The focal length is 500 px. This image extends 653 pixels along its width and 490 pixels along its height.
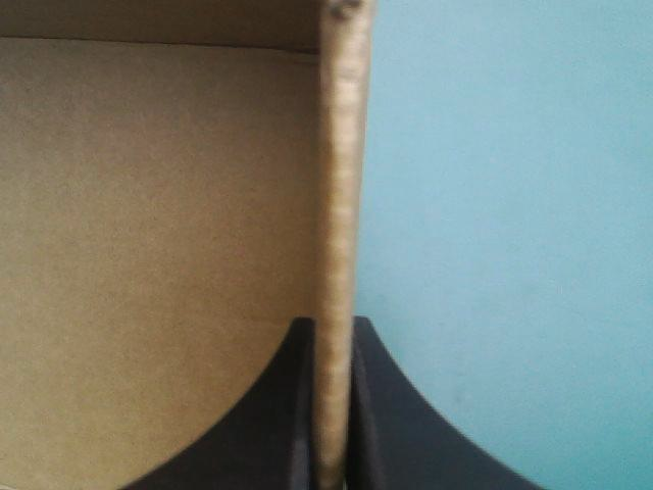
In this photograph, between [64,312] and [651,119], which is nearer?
[64,312]

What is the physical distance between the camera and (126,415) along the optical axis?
19.5cm

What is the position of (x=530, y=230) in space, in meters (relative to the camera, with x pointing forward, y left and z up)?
(0.294, -0.119, -0.005)

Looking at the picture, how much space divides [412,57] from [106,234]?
0.209 meters

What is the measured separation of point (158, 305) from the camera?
0.607 feet

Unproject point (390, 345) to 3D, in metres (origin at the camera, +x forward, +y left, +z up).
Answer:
(0.282, -0.036, -0.070)

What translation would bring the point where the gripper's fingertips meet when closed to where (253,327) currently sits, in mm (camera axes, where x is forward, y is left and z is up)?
(60, 27, -6)

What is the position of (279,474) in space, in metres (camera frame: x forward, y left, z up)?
(0.061, 0.006, -0.031)

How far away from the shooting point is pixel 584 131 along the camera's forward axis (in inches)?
11.93

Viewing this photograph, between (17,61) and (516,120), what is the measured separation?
25.5 cm

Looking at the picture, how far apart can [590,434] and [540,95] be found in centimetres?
19.5

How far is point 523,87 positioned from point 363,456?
28.8 centimetres

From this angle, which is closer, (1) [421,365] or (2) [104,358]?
(2) [104,358]

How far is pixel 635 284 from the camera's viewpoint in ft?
0.953

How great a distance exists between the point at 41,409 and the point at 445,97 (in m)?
0.258

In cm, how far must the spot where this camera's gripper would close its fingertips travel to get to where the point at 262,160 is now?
7.6

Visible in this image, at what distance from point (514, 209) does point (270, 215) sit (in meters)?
0.177

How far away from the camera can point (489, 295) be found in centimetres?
28.8

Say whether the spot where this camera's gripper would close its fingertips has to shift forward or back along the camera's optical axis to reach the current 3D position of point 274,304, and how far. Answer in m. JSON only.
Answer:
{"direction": "forward", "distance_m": 0.058}

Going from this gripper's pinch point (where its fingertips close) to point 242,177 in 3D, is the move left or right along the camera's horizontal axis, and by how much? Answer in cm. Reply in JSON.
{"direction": "left", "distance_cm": 3.0}

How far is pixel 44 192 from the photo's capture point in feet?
0.600

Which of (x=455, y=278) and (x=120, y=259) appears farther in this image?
(x=455, y=278)

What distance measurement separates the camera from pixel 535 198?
297mm

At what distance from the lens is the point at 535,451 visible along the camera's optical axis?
0.276 meters

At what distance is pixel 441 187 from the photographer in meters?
0.297
